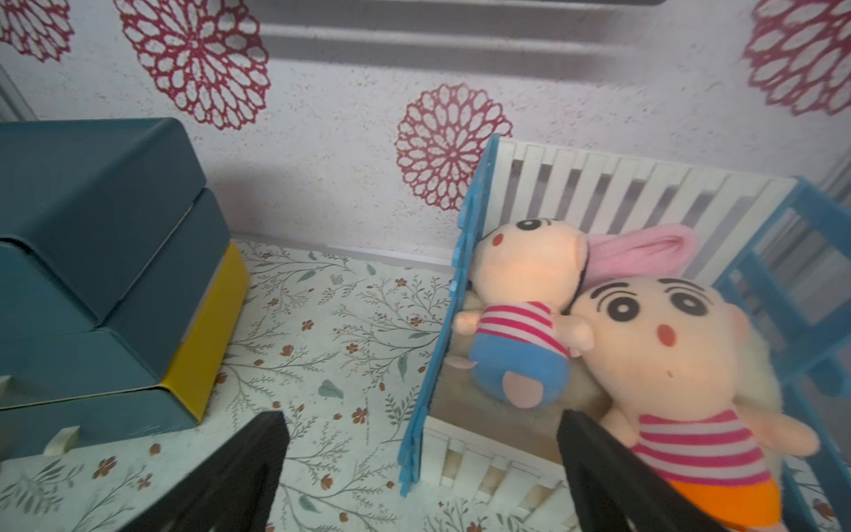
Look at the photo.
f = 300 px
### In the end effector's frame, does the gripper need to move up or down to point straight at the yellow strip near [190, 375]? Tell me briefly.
The gripper should go down.

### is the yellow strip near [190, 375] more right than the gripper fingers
Nope

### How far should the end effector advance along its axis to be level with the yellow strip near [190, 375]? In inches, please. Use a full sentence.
The yellow strip near [190, 375] lies ahead of the gripper tips, along the gripper axis, by 6.1 in.

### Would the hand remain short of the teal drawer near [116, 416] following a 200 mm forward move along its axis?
Nope

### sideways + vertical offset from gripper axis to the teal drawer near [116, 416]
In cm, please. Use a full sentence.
The gripper should go 28.2 cm to the left and 15.4 cm down.

